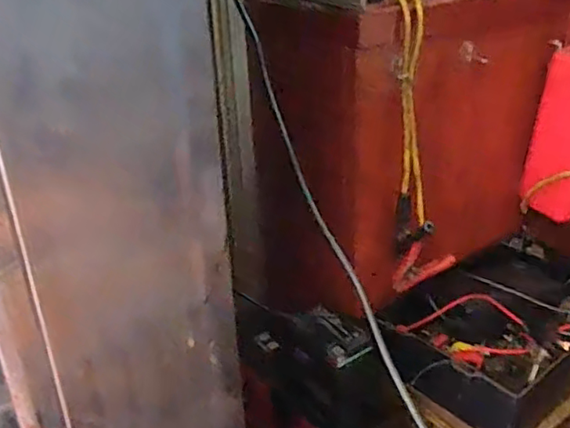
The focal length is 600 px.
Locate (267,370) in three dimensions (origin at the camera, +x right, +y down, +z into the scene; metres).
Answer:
(-0.028, 0.248, 0.952)

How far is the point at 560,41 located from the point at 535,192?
223 millimetres

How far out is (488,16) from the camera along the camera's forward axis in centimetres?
74.4

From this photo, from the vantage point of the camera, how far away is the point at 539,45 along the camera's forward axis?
2.755 feet

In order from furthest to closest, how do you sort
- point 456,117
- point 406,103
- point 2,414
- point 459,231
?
point 459,231
point 456,117
point 406,103
point 2,414

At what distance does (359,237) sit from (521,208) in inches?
12.38

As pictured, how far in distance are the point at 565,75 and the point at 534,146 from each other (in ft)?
0.42

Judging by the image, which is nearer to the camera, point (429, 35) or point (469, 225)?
point (429, 35)

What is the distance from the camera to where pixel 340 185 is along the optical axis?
2.523ft

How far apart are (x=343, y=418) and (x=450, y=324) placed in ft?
0.70

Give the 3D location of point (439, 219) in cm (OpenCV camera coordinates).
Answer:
(21.9, 0.8, 84.7)

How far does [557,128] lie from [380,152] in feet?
0.88

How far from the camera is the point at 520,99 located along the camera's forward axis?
85.0 centimetres

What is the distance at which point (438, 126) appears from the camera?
781 mm

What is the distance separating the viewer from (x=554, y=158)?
849 mm

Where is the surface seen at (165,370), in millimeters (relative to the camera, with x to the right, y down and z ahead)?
(-77, 101, 387)

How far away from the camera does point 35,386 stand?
1.118 feet

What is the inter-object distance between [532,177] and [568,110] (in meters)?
0.12

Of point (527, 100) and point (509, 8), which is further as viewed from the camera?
point (527, 100)

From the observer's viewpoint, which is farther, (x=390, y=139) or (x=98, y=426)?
(x=390, y=139)

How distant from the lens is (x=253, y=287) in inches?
37.49

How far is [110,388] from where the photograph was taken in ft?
1.23

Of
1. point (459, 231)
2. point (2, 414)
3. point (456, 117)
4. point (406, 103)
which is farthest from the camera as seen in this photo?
point (459, 231)
